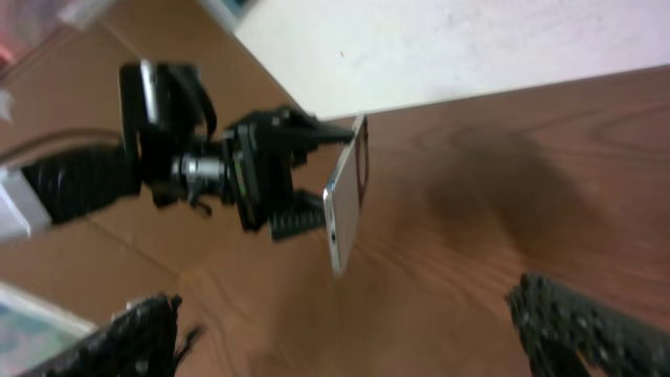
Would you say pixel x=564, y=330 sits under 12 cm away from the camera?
Yes

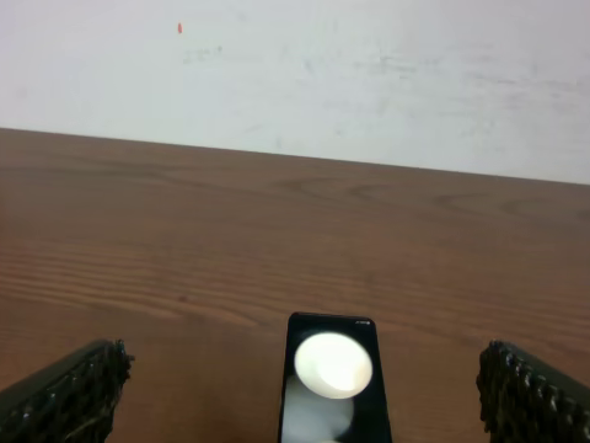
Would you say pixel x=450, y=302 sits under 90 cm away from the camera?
Yes

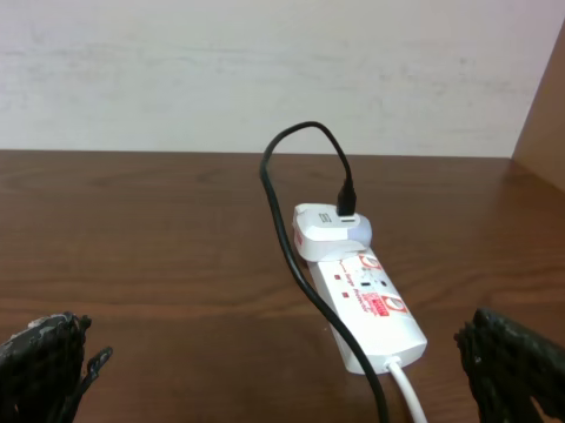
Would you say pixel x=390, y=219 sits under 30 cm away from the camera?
No

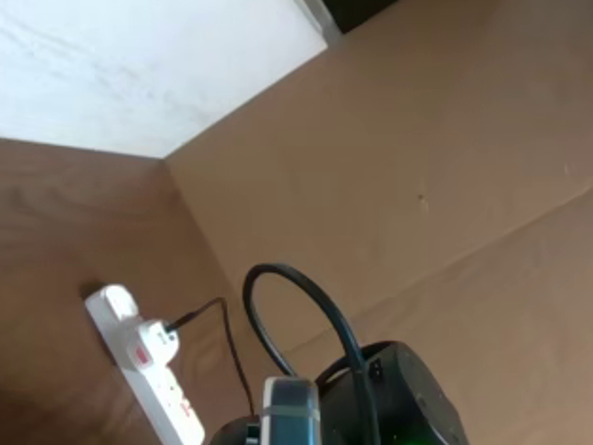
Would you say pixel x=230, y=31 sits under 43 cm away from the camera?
No

